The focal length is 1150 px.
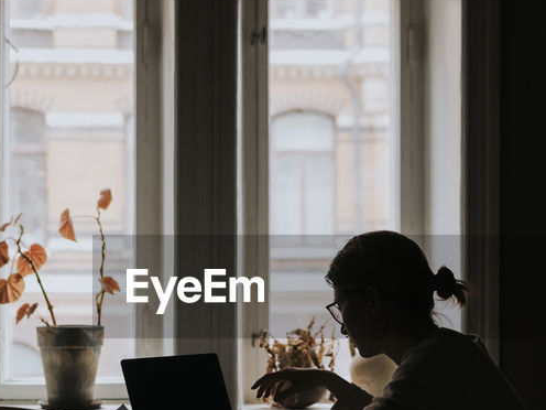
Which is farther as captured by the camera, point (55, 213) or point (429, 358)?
point (55, 213)

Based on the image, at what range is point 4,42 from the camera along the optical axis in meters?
4.32

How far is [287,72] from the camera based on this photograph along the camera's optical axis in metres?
4.34

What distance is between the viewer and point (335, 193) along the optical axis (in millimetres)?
4333

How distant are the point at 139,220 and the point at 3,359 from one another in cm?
71

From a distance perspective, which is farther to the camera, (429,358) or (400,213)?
(400,213)

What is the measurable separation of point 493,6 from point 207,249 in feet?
4.12

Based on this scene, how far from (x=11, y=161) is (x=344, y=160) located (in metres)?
1.23

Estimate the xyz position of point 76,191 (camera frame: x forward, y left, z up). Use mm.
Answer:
(4293, 725, 49)

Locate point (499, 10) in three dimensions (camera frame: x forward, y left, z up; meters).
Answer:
(3.90, -0.76, 0.65)

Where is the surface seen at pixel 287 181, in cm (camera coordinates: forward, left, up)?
(432, -6, 9)

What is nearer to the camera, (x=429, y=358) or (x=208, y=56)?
(x=429, y=358)

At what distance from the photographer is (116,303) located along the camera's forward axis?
425cm

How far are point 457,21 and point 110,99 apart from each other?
1301 mm

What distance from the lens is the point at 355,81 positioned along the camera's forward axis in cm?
436

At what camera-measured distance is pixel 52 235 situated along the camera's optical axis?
428 cm

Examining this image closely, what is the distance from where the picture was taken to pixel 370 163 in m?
4.37

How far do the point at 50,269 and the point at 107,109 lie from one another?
0.63 meters

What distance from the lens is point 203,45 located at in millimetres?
3914

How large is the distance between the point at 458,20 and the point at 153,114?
3.80 feet

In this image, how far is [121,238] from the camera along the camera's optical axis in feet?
14.0
